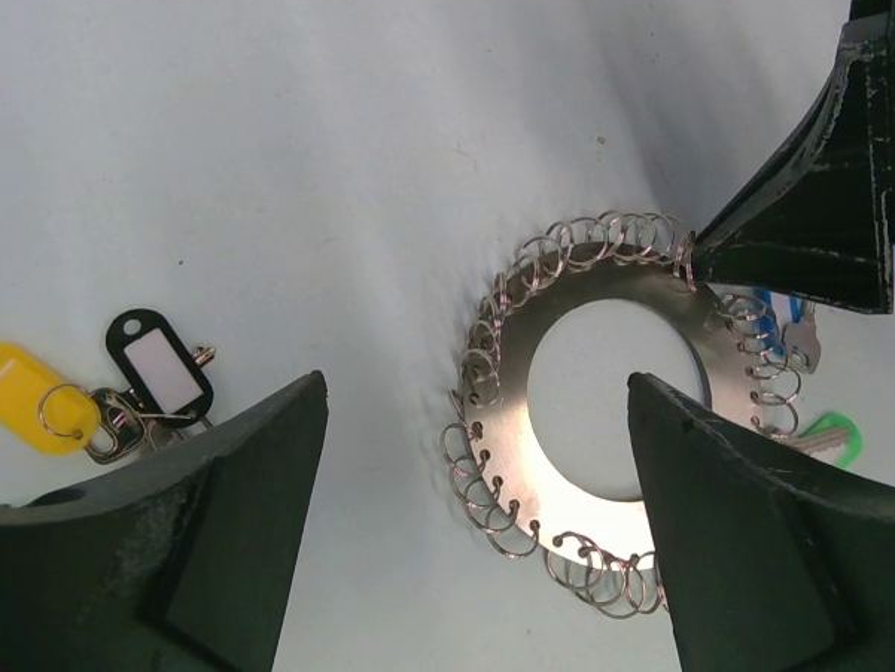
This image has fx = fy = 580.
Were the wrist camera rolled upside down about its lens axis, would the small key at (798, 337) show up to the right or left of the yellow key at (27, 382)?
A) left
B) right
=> A
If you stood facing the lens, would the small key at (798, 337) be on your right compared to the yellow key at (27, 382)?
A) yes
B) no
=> B
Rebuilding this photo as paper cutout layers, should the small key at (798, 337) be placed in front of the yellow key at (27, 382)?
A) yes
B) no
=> B
